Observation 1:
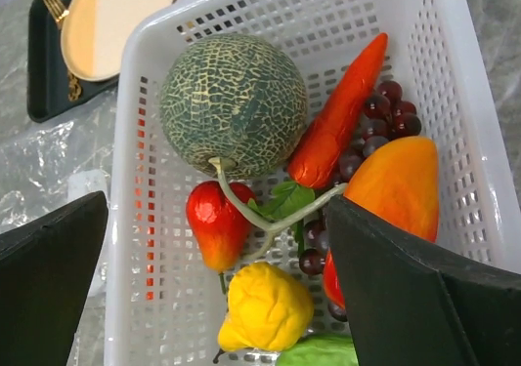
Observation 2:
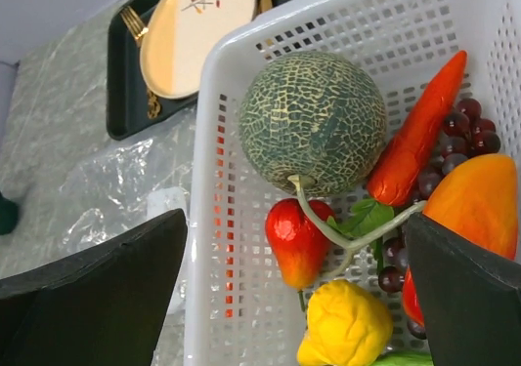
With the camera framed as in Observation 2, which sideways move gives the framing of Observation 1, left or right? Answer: Right.
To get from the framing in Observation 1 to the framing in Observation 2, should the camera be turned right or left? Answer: Left.
